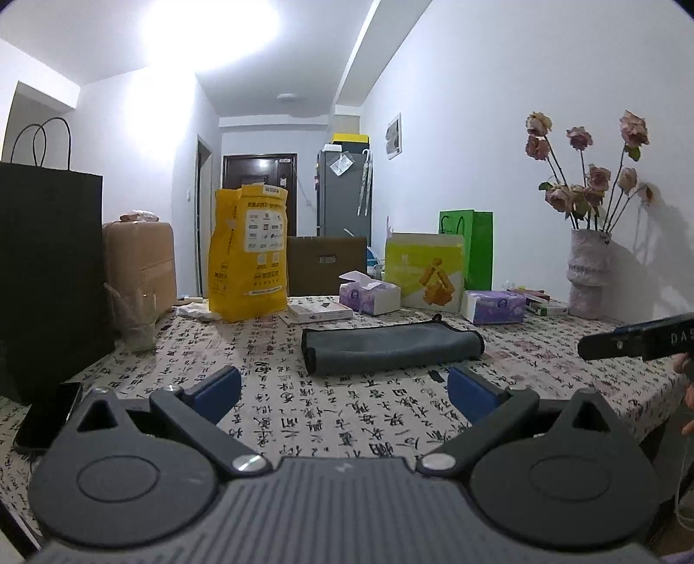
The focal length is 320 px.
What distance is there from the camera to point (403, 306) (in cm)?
85.6

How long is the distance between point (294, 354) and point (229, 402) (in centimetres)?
41.0

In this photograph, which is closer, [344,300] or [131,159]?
[344,300]

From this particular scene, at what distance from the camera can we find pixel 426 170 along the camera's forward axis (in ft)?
6.497

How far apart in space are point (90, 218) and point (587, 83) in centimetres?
131.4

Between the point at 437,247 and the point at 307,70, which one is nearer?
the point at 437,247

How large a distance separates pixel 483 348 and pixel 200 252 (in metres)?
3.796

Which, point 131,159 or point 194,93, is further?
point 194,93

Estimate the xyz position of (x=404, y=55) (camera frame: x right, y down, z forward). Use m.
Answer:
(0.477, -1.883, 2.082)

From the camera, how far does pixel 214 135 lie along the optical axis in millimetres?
4030

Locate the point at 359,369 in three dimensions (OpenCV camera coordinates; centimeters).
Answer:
(2.0, 11.4, 45.5)

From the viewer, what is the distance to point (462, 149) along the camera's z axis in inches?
59.47

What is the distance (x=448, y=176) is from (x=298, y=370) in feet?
5.194

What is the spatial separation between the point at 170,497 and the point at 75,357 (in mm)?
513

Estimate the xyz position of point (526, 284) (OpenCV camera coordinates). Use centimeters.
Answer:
(69.3, -2.0, 110.8)

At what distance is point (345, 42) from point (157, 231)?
9.182 feet

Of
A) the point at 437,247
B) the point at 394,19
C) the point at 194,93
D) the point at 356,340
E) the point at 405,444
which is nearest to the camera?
the point at 405,444

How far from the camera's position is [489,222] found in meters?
0.824

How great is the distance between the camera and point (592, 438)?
5.4 cm

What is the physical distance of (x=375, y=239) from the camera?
128.83 inches

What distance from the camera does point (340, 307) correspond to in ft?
2.496

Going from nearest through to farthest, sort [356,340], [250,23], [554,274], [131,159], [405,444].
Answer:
[405,444]
[356,340]
[554,274]
[250,23]
[131,159]

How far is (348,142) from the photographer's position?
130.64 inches
